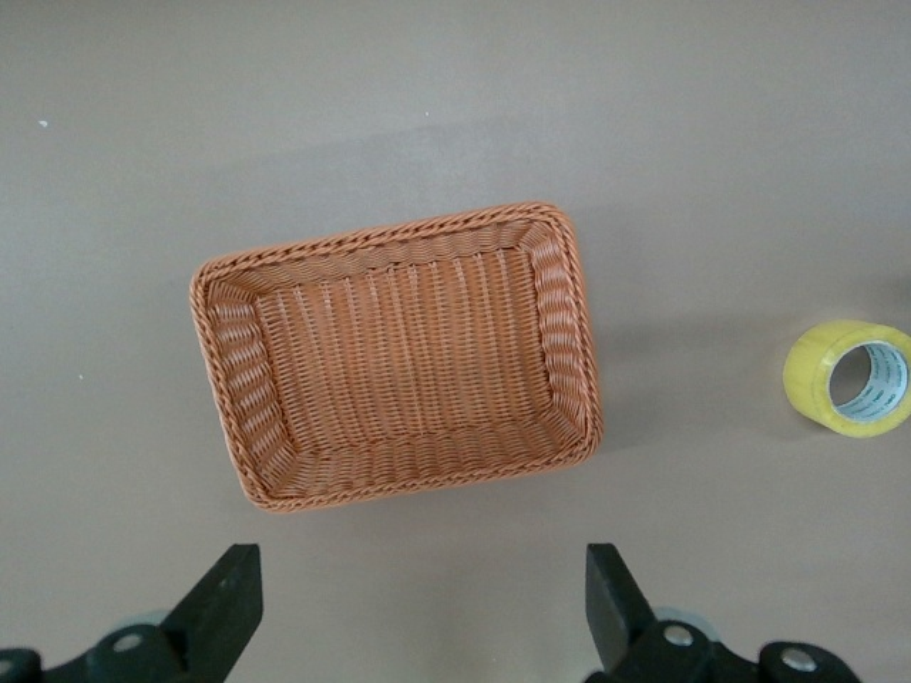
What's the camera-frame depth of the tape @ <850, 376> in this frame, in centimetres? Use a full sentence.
The z-distance from the camera to the tape @ <850, 376> is 56.4 centimetres.
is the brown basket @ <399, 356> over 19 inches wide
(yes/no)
No.
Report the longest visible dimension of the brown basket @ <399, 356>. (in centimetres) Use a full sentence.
Measured end to end, the brown basket @ <399, 356> is approximately 34.1 centimetres.
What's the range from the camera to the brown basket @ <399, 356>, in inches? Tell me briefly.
The brown basket @ <399, 356> is at a depth of 21.7 inches.
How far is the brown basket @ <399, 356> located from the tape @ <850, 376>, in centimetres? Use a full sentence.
A string stretched from the brown basket @ <399, 356> to the tape @ <850, 376> would measure 46.4 centimetres.
